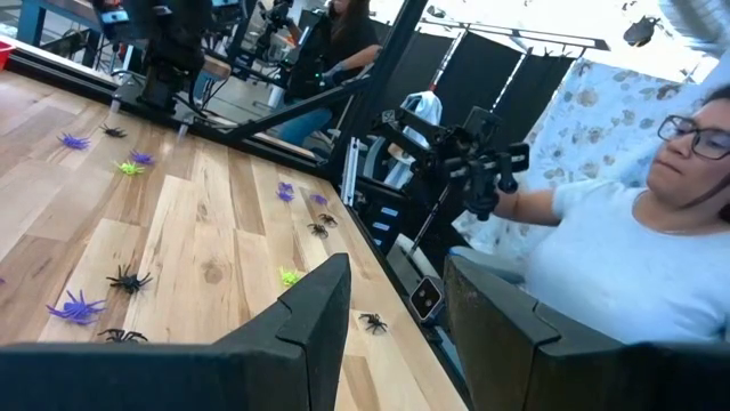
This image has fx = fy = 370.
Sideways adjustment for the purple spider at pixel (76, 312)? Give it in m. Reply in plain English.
Seen from the wrist camera, the purple spider at pixel (76, 312) is offset from the fingertips by 0.224 m to the left.

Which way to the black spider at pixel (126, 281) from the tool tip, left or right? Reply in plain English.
For alignment with the black spider at pixel (126, 281), the direction of travel is left.

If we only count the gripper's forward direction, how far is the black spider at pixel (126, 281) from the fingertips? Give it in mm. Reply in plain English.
Along the tool axis, the black spider at pixel (126, 281) sits beyond the tool tip by 177 mm.

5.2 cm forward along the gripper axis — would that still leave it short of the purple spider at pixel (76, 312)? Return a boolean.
true

